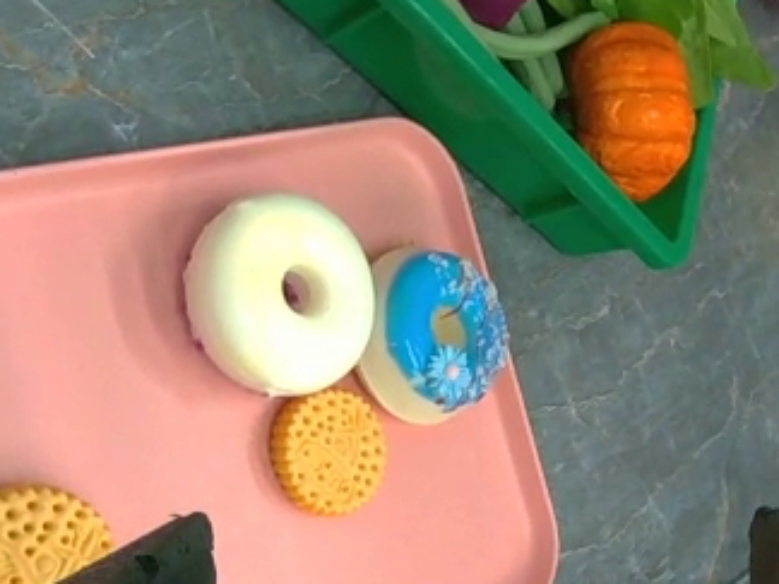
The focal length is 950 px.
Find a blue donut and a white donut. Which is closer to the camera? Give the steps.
Blue donut: at (436, 284), depth ≈ 36.0 cm
White donut: at (280, 347), depth ≈ 30.7 cm
Depths: 30.7 < 36.0
Closer: white donut
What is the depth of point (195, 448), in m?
0.316
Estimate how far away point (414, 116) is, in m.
0.401
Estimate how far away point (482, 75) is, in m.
0.345
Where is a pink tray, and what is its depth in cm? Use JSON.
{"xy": [25, 287], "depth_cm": 27.9}
